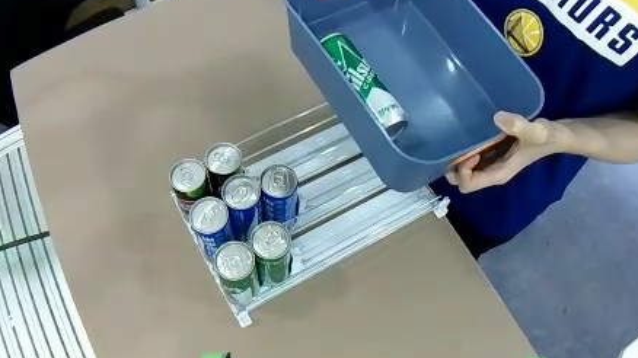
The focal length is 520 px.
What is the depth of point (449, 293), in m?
0.807
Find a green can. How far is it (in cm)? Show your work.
Position in the image: (271, 240)
Edges: (255, 257), (291, 249)
Size in the image = sqrt((291 - 255)^2 + (257 - 249)^2) = 37 px
True size ≈ 4.6 cm
Depth = focal length * true size / size in the image = 520 * 4.6 / 37 = 64.6 cm
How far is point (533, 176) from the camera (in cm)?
79.2
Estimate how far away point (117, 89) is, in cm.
87.9
